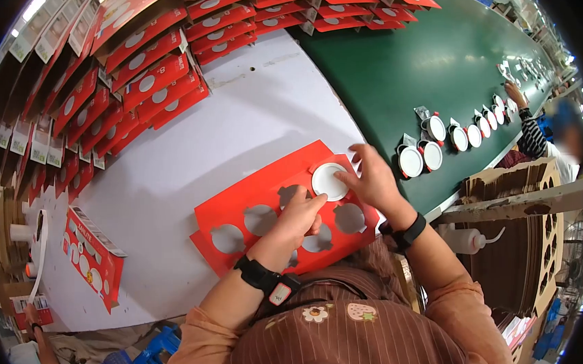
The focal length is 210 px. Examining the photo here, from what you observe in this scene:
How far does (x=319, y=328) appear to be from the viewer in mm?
201

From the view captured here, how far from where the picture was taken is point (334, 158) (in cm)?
42.2

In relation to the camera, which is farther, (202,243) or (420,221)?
(202,243)

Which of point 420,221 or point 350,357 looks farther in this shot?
point 420,221

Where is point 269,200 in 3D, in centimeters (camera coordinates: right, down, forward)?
(-4.1, 3.5, 39.7)

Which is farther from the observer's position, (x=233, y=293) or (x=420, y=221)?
(x=420, y=221)

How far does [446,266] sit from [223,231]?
45.4 centimetres

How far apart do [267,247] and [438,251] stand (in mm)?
284

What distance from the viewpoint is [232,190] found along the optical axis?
398 millimetres

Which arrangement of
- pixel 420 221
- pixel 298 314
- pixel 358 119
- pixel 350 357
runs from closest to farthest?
1. pixel 350 357
2. pixel 298 314
3. pixel 420 221
4. pixel 358 119

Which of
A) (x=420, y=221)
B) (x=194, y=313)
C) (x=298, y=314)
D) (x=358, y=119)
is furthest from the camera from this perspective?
(x=358, y=119)

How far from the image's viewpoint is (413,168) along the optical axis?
0.453m

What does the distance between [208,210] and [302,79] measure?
0.419 metres

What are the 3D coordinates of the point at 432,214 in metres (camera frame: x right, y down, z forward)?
(0.366, 0.078, 0.448)

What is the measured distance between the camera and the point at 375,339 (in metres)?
0.171

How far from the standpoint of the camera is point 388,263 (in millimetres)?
464

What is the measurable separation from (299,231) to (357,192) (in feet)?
0.428

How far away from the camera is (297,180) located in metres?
0.403

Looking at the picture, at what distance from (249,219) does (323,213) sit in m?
0.167

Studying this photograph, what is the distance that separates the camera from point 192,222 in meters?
0.461

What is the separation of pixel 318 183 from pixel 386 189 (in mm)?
130

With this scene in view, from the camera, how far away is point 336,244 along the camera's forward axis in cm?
40.3

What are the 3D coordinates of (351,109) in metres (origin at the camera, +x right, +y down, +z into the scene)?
(0.160, -0.196, 0.521)
